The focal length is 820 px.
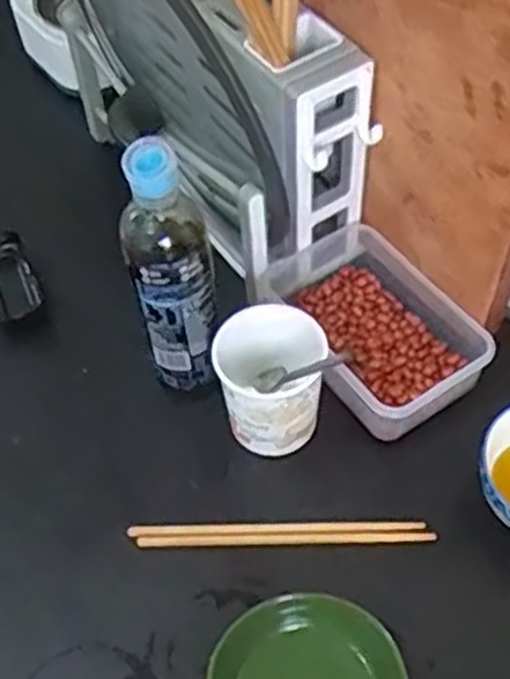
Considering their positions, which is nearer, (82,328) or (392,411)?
(392,411)

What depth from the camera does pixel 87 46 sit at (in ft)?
2.742

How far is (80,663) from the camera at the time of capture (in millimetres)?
590

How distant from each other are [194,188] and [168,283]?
7.95 inches

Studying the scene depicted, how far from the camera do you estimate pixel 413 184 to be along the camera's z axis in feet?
2.205

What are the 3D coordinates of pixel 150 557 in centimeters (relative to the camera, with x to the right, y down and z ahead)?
(-8.3, 17.3, 64.1)

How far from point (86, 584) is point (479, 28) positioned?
47.8cm

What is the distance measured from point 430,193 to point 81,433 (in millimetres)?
347

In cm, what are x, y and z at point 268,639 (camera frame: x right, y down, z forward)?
(1.0, 21.5, 57.2)

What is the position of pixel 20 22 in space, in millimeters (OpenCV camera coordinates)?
(-258, -346, 963)

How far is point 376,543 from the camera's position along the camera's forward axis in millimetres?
637

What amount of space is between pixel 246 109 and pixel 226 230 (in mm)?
206

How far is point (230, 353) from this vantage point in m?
0.646

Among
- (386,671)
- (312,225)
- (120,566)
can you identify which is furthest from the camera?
(312,225)

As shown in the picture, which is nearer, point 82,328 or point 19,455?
point 19,455

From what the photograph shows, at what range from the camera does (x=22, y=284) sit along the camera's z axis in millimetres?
779

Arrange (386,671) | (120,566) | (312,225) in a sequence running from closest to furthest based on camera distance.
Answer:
(386,671) → (120,566) → (312,225)

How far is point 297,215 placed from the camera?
0.706 meters

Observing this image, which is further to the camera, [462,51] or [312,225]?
[312,225]

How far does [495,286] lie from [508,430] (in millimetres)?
114

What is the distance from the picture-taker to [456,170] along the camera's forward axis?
0.616m

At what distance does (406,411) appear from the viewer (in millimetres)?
644

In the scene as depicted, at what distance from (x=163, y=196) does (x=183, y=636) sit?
31.8 cm
